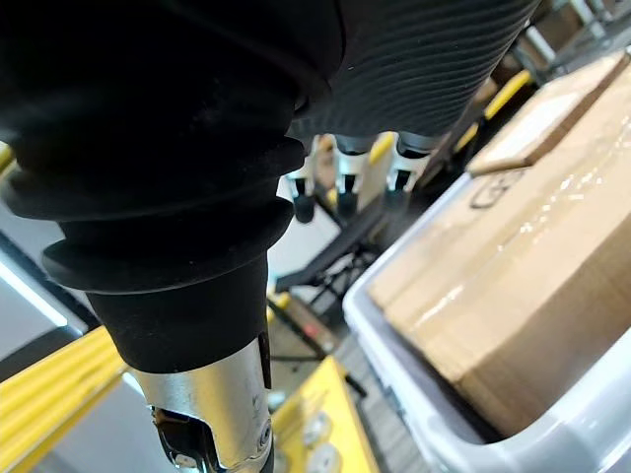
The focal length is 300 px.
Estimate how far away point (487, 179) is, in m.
0.440
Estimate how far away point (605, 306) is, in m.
0.179
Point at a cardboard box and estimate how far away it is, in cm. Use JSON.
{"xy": [548, 115], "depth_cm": 40.9}
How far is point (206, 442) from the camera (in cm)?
7.0
